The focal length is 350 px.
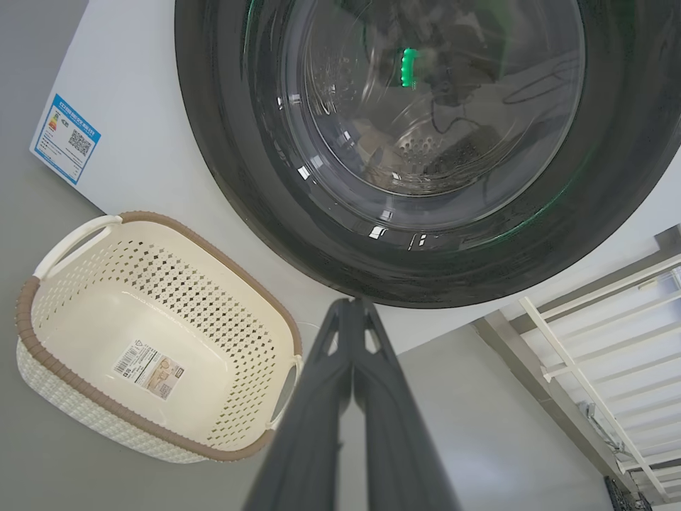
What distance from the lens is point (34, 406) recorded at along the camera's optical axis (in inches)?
14.08

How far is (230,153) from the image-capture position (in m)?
0.354

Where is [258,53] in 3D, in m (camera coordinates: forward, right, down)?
(0.312, -0.075, -0.184)

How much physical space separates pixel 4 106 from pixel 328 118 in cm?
47.1

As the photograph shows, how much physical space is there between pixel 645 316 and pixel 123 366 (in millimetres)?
1739

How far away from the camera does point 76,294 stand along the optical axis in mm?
422

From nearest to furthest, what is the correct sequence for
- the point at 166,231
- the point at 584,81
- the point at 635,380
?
the point at 584,81 < the point at 166,231 < the point at 635,380

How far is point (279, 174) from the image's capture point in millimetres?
364

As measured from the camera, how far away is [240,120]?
337mm

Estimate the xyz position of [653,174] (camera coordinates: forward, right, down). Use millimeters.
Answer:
(279, 275, -71)

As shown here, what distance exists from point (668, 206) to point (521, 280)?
0.166 metres

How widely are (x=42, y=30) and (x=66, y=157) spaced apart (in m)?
0.314

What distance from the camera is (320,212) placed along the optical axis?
1.259 ft

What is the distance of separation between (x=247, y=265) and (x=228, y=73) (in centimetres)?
25.2

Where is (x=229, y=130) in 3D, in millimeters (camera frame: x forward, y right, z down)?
(343, -109, -123)

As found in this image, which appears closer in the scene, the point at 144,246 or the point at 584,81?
the point at 584,81

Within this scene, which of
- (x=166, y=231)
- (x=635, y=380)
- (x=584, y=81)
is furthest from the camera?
(x=635, y=380)

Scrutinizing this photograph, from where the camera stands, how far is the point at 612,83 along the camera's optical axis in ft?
0.874

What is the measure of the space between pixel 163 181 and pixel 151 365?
0.234m

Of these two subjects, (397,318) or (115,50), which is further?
(397,318)

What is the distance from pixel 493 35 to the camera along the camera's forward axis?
299mm

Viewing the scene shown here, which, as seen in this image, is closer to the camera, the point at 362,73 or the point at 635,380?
the point at 362,73

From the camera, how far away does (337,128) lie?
37.9 centimetres
